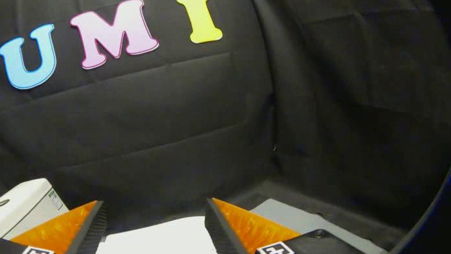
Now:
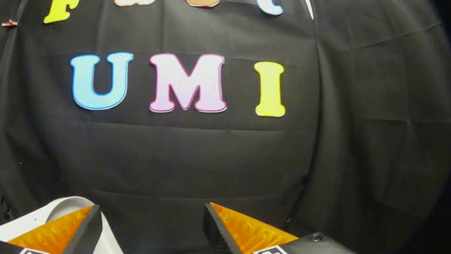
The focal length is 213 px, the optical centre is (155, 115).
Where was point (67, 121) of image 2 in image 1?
[13, 108]
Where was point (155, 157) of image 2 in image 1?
[105, 113]
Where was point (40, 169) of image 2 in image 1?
[8, 164]
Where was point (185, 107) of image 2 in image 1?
[116, 55]
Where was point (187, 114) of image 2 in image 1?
[121, 62]
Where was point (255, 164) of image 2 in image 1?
[210, 93]
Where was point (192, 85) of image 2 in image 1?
[117, 33]
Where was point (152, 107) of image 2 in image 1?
[84, 65]
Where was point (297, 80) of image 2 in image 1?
[225, 3]
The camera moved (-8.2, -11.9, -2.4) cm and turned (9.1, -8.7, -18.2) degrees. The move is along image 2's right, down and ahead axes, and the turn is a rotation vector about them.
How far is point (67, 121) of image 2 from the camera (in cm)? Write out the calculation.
Same point in image 1: (13, 108)
Lens distortion: too large to triangulate
Depth by eye ≈ 94.2 cm
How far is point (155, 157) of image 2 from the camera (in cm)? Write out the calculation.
Same point in image 1: (105, 113)
Lens distortion: too large to triangulate
Depth by eye ≈ 88.3 cm
